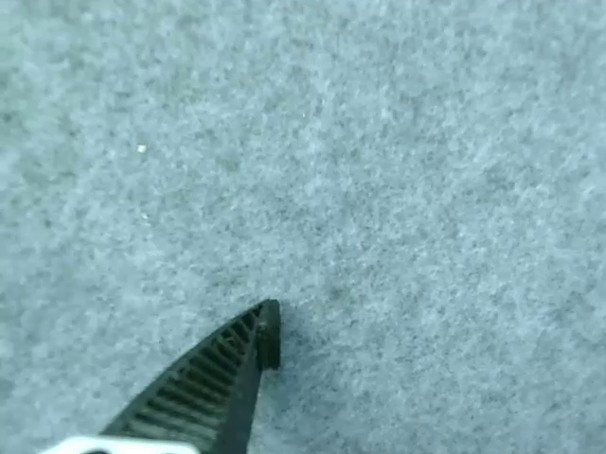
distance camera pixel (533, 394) 0.135 metres
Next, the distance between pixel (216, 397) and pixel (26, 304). 0.062 metres
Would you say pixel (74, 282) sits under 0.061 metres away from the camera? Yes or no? No
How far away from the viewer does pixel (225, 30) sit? 0.111 metres
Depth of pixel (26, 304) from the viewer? 0.111 metres
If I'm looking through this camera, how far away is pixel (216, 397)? 0.086 metres
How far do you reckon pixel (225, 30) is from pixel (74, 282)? 0.077 metres
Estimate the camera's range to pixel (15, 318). 0.111 metres
